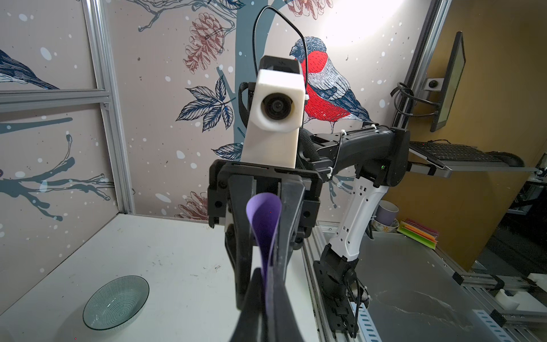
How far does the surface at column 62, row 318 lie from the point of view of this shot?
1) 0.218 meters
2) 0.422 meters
2

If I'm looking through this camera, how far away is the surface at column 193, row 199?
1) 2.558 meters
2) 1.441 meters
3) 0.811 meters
3

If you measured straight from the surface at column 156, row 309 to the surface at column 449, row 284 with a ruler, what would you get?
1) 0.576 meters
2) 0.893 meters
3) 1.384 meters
2

